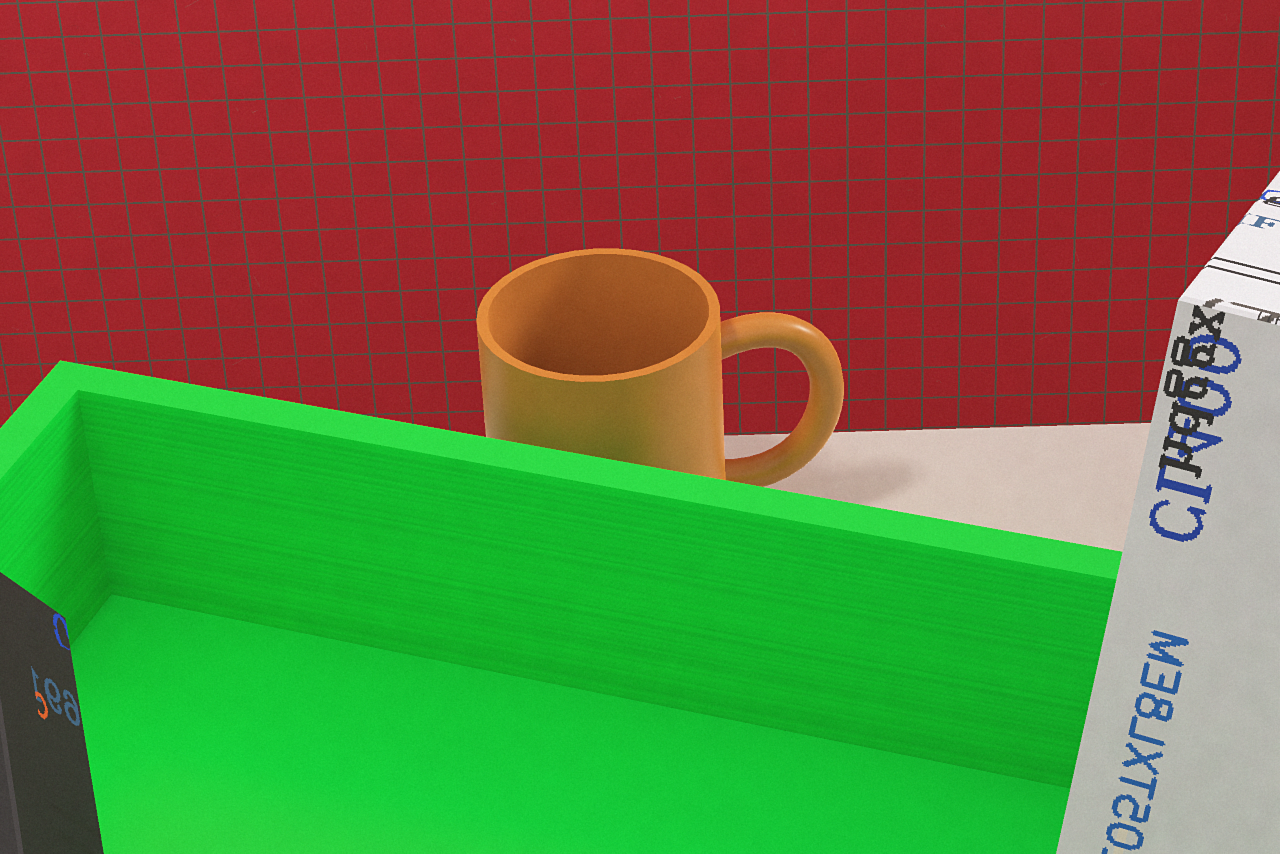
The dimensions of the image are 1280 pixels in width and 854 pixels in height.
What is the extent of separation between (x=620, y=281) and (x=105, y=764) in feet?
0.66

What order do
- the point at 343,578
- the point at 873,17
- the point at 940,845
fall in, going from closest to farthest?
the point at 940,845
the point at 343,578
the point at 873,17

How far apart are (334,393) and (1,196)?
0.488ft

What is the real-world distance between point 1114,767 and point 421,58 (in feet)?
2.16

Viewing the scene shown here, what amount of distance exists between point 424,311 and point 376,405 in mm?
48

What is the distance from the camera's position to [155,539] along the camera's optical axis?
0.96m

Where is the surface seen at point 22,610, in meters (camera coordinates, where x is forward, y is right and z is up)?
(0.765, -0.140, -0.042)

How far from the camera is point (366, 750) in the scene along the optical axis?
3.016 ft

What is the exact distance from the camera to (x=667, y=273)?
96.6 cm

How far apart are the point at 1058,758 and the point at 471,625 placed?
0.17m

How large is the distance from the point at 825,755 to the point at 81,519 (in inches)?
8.72

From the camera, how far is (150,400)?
93.4 centimetres

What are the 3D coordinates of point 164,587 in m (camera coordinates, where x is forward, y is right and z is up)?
(0.972, -0.137, -0.046)

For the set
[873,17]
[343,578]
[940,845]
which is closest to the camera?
[940,845]

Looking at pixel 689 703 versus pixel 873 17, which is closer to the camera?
pixel 689 703

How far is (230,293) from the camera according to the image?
4.209ft

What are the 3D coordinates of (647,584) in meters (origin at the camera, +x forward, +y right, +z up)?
(0.907, 0.002, -0.042)

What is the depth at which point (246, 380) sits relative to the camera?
1.31 meters

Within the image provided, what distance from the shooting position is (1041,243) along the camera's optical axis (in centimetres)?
126.8

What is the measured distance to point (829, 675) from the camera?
2.960 feet

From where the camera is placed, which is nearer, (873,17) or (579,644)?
(579,644)

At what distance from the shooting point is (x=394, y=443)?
912 mm
